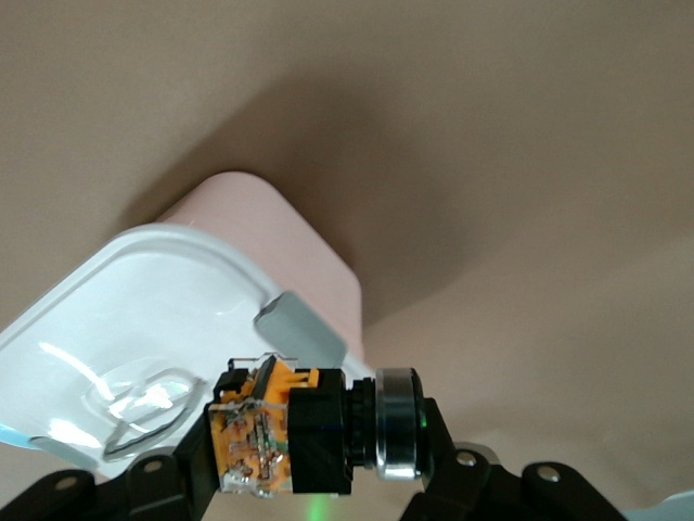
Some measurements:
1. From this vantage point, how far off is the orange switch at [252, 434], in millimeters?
Its depth is about 128 mm.
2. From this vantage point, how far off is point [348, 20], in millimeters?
Its depth is about 293 mm.
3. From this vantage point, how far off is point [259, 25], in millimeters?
Its depth is about 300 mm.
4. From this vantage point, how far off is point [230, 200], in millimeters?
Its depth is about 314 mm.
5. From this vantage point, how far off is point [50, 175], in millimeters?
Its depth is about 392 mm.
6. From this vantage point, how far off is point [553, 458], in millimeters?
Its depth is about 609 mm.
